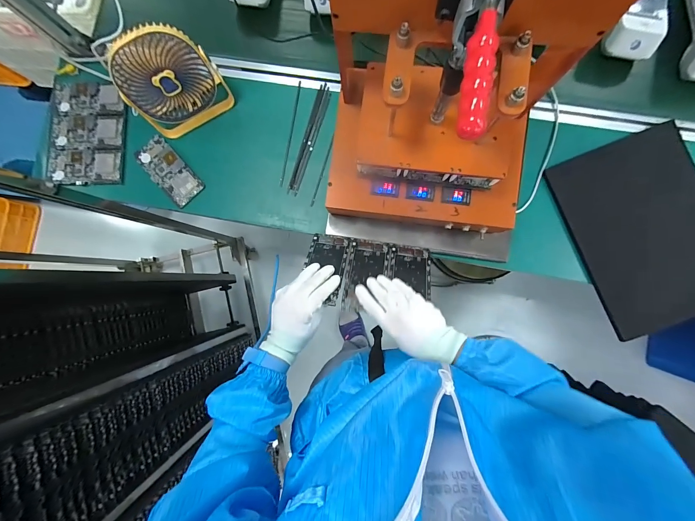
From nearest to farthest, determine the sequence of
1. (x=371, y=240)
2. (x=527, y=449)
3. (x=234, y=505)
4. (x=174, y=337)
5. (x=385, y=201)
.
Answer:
(x=527, y=449)
(x=234, y=505)
(x=385, y=201)
(x=371, y=240)
(x=174, y=337)

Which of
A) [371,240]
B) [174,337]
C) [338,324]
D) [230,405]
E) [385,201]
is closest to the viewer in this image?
[230,405]

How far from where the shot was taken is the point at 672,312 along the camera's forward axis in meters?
0.542

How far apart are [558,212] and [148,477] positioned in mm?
928

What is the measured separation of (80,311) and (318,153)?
2.227 feet

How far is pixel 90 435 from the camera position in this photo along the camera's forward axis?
464 mm

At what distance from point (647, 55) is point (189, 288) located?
1372 millimetres

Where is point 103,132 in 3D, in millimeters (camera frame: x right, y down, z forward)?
(-512, -269, 625)

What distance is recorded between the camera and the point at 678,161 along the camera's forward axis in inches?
21.48

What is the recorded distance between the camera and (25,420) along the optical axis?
0.390 metres

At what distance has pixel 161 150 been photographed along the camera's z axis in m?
0.607

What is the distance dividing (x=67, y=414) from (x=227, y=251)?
2.756 feet

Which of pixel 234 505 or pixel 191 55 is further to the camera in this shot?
pixel 191 55

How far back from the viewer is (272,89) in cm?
61.6

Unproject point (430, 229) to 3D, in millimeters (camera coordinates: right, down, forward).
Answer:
(156, -59, 556)

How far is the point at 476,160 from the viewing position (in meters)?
0.438

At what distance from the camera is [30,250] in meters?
1.306

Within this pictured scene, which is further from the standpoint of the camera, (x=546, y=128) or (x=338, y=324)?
(x=338, y=324)

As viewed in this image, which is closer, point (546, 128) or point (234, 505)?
point (234, 505)

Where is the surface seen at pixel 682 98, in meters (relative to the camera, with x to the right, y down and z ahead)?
(0.676, -0.328, 0.598)

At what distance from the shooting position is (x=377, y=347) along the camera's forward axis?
504mm

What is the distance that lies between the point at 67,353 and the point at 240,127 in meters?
0.620

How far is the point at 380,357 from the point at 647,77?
2.519 feet
